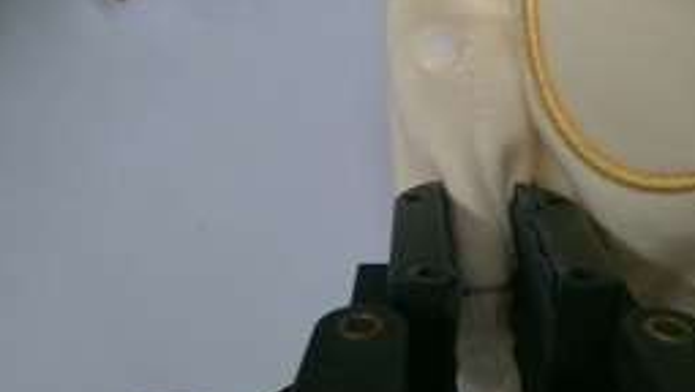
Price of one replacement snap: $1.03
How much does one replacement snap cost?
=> One replacement snap costs $1.03.
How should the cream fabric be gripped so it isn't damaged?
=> Gently, without tugging
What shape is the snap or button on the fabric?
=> It is round.
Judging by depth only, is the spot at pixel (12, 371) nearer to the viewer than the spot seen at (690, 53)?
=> nope
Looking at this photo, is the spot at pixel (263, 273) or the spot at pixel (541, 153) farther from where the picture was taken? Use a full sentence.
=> Of the two, the spot at pixel (263, 273) and the spot at pixel (541, 153), the farther is the spot at pixel (263, 273).
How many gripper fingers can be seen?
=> Two
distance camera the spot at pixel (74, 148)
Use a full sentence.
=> The camera sees the spot at pixel (74, 148) at a depth of 20.1 cm.
